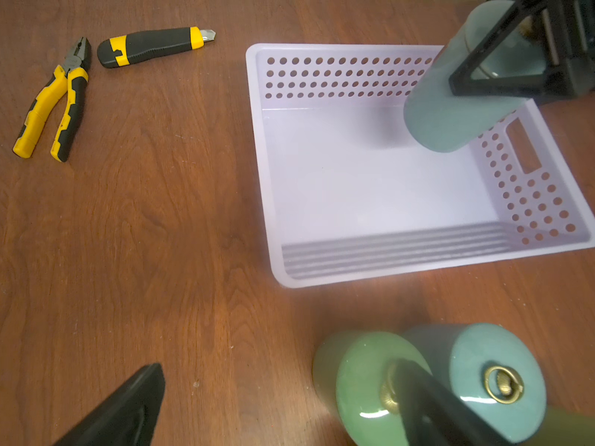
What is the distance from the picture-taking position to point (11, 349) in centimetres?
21.6

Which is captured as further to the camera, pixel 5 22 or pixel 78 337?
pixel 5 22

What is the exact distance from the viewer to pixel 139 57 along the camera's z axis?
13.25 inches

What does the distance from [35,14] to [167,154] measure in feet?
0.967

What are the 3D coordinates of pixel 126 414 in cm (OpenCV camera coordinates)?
(-4.9, 5.1, 6.7)

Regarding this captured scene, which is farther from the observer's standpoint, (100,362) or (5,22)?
(5,22)

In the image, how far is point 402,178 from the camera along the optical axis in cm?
35.5

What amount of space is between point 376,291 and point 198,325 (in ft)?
0.669

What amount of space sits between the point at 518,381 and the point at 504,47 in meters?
0.229

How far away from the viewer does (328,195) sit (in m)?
0.328

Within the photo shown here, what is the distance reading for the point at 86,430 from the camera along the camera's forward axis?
5.8 centimetres

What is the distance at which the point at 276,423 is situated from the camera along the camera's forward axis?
0.239 meters

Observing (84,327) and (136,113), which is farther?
(136,113)

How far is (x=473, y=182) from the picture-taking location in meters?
0.372

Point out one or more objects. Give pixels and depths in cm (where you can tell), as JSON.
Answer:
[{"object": "utility knife", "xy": [153, 45], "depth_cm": 33.9}, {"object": "lavender basket", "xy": [430, 263]}, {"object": "grey-green tea canister", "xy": [438, 116], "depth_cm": 24.1}]

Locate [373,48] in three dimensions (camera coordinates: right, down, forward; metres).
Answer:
(0.091, -0.198, 0.315)

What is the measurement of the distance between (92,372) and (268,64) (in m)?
0.358

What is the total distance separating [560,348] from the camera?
0.322 meters
